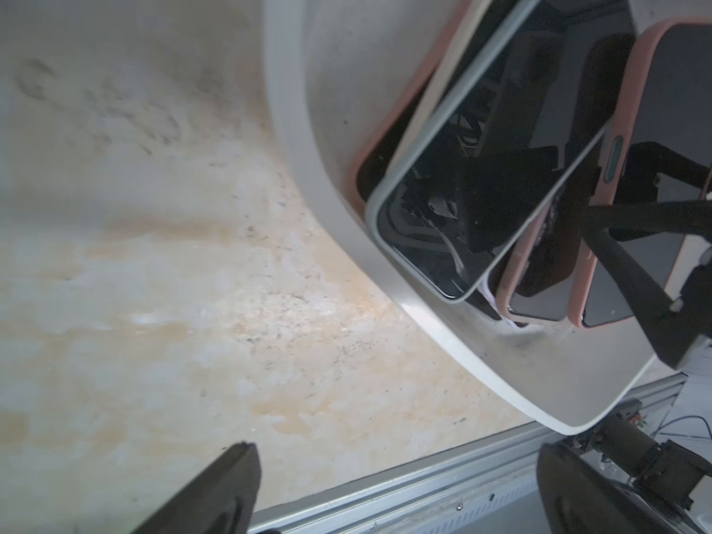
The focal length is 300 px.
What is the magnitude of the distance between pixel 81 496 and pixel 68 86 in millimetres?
191

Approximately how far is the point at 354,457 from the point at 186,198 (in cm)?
21.6

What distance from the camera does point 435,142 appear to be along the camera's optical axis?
0.120 meters

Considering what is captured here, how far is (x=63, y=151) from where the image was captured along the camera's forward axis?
12.9cm

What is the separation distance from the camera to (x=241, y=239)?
16.0cm

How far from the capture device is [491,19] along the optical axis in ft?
0.367

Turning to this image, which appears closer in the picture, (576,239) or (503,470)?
(576,239)

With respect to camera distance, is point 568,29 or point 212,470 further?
point 568,29

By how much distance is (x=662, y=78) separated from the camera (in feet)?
0.407

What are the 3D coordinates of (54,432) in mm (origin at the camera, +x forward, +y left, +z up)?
(160, 146, -76)

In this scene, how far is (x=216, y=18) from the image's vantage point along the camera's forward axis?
0.131 metres

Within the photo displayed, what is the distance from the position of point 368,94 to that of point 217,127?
74mm

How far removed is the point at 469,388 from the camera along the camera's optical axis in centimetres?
27.0

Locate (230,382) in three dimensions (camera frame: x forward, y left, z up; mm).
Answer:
(183, 73, -64)

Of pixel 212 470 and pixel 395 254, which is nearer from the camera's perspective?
pixel 212 470

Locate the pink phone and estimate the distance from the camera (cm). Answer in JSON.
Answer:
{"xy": [690, 106], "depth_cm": 12.8}

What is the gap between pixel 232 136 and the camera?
0.145 metres

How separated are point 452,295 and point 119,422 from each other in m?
0.186
